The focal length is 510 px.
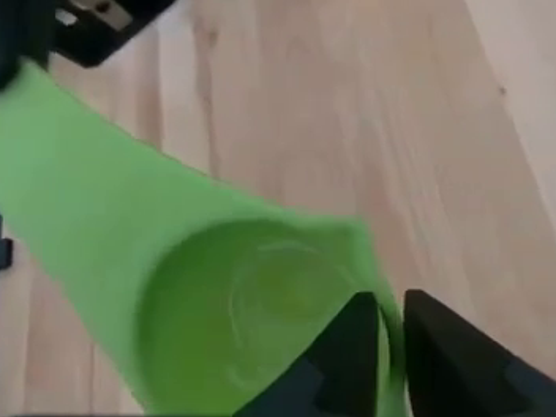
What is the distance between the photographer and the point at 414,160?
28.1 centimetres

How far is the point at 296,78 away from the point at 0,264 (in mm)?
296

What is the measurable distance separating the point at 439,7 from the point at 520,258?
0.539 ft

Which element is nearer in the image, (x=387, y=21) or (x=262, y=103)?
(x=387, y=21)

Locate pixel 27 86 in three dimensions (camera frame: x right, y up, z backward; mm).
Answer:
(-58, 28, -126)

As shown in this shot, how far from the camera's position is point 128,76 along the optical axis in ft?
1.485

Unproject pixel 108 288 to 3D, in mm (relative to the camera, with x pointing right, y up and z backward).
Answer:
(-39, -19, -124)

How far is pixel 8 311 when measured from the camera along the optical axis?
1.426ft

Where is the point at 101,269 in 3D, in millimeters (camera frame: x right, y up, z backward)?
(-41, -14, -124)

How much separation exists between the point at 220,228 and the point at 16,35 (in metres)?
0.066

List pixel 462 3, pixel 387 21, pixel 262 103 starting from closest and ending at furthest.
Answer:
1. pixel 462 3
2. pixel 387 21
3. pixel 262 103

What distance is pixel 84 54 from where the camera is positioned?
0.768 feet

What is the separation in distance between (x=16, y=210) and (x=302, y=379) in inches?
3.85

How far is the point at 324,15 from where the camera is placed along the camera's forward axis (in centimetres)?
35.4

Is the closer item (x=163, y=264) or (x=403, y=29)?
(x=163, y=264)

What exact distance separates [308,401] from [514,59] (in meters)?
0.265

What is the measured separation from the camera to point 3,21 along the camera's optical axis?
0.404 feet

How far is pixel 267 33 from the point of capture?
0.378 meters

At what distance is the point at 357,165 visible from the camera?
0.300m

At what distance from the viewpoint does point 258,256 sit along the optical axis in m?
0.122

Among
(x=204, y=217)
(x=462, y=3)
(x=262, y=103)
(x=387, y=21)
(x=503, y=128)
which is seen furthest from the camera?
(x=262, y=103)

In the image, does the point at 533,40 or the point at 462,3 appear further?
the point at 462,3

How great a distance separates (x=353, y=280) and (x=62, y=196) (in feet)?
0.234
